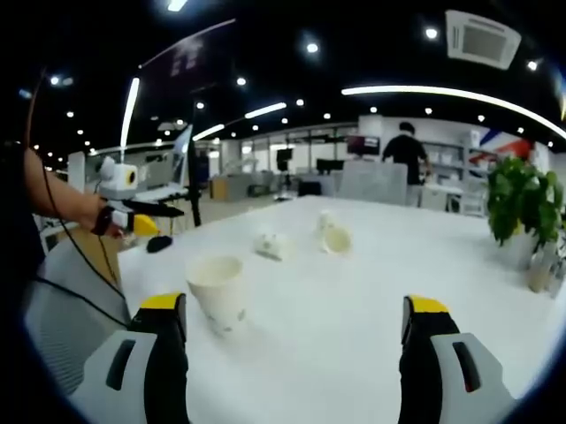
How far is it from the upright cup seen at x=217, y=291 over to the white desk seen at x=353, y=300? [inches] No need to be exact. 9
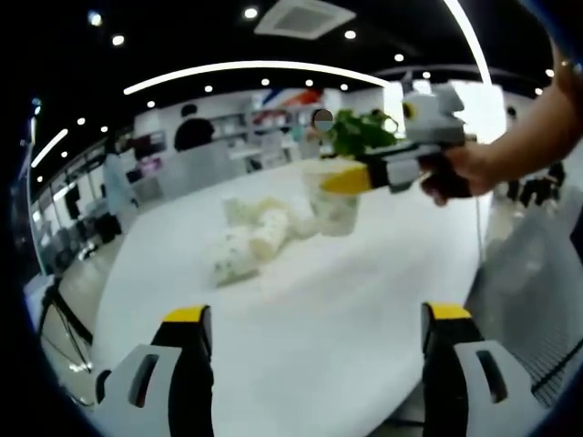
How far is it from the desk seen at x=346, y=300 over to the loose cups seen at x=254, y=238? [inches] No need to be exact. 7
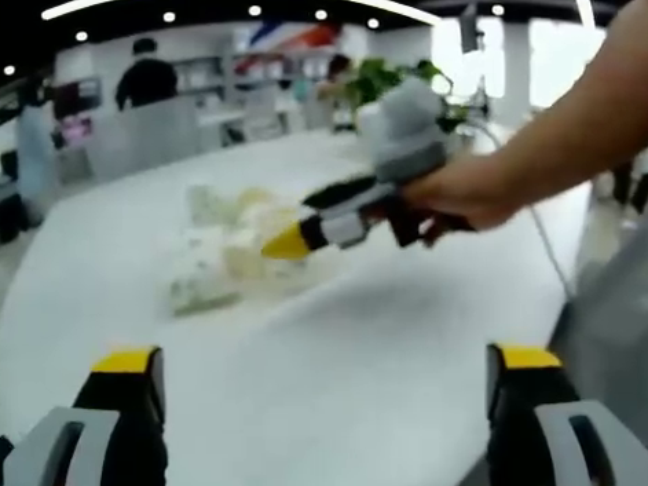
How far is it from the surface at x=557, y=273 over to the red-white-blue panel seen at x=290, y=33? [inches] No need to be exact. 244
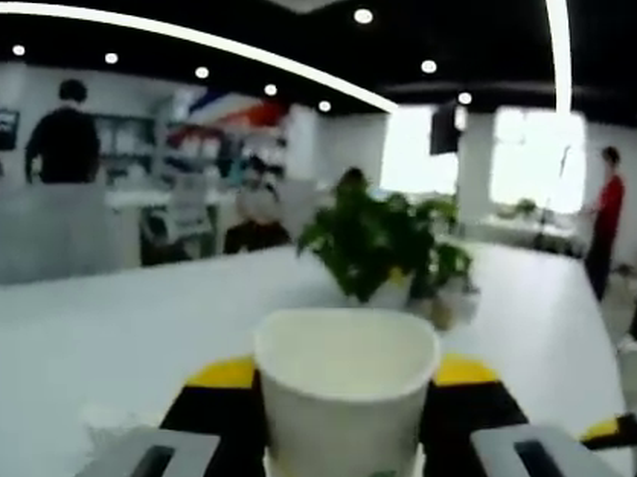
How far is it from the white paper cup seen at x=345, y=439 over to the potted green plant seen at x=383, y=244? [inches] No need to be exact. 21
